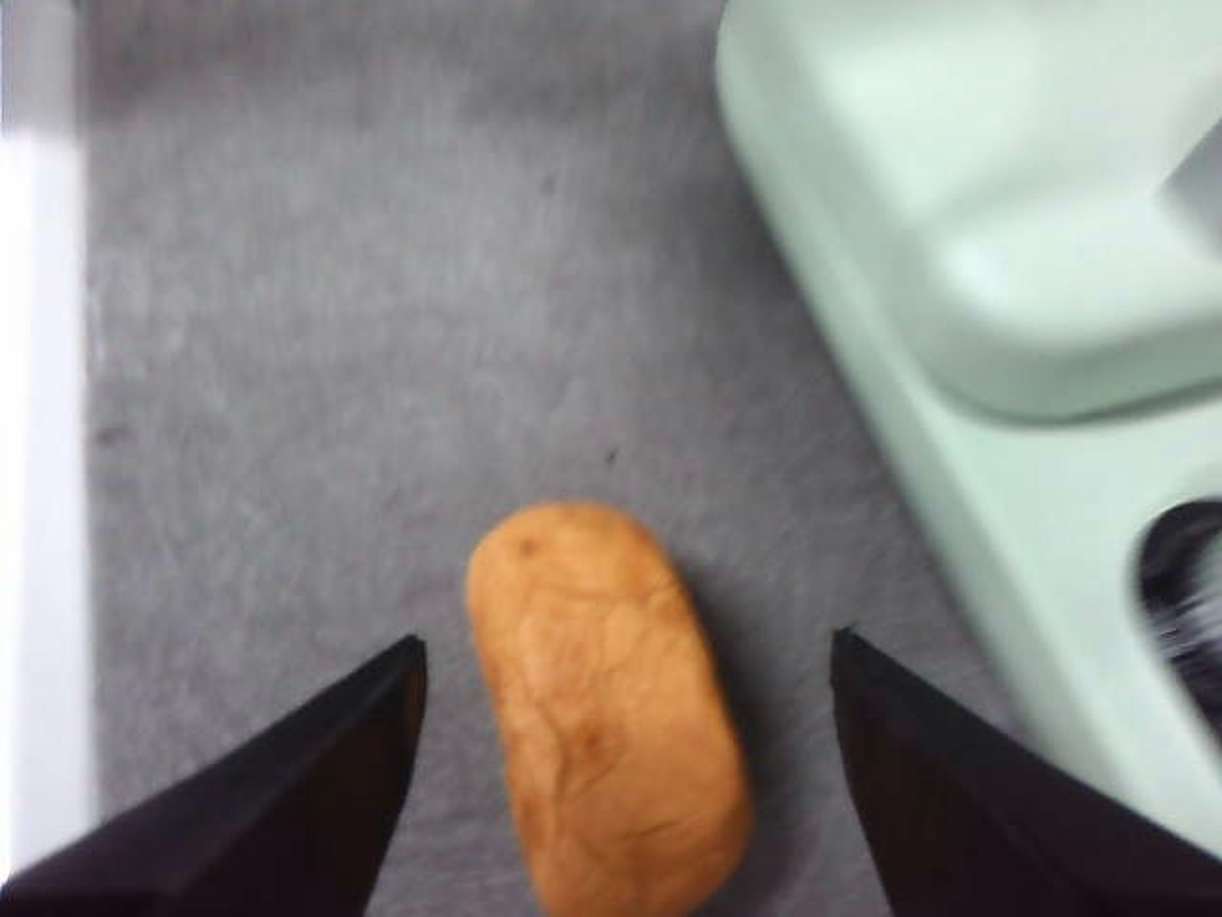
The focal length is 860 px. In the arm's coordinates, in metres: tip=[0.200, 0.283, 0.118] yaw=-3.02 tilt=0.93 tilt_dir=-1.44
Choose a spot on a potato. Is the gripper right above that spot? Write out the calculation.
Potato: pixel (625, 774)
Going straight down, the gripper lands at: (633, 749)
Gap right in the image ≈ -0.002 m
Gap up in the image ≈ -0.005 m
Image right, in the arm's axes = (cos(yaw), sin(yaw)) = (cos(-3.02), sin(-3.02)) = (-0.993, -0.121)
Image up, in the arm's axes = (-sin(yaw), cos(yaw)) = (0.121, -0.993)
Move = gap right × image right + gap up × image up = -0.002 × (-0.993, -0.121) + (-0.005) × (0.121, -0.993) = (0.001, 0.005) m
Target = tip + move = (0.200, 0.283) + (0.001, 0.005) = (0.201, 0.288) m
Distance to move = √(0.001² + 0.005²) = 0.005 m
Lined up (within 0.02 m)? 0.005 < 0.02, so yes
